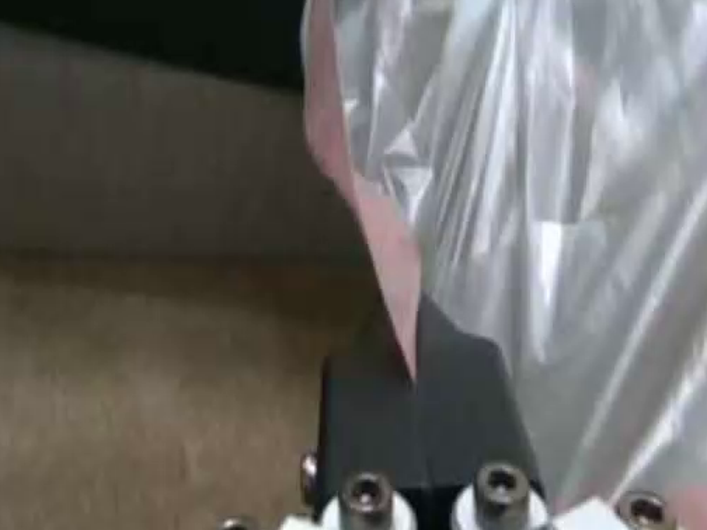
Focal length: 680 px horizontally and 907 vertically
(1) Taking depth into account, what's the distance between the spot at pixel (215, 424) and the spot at pixel (167, 185)? In centimeters, please. Number only.
Solution: 18.2
(2) Taking depth into account, what's the distance between the spot at pixel (469, 348) and the spot at pixel (104, 52)? In centimeters, please. Number only.
Solution: 53.9
(3) Taking depth into account, what's the distance between the spot at pixel (232, 499) and the spot at pixel (292, 131)? In centimeters, please. Number only.
Solution: 26.1
(4) please estimate depth for the spot at pixel (215, 424)
In centimeters, please. Number only.
Solution: 65.4
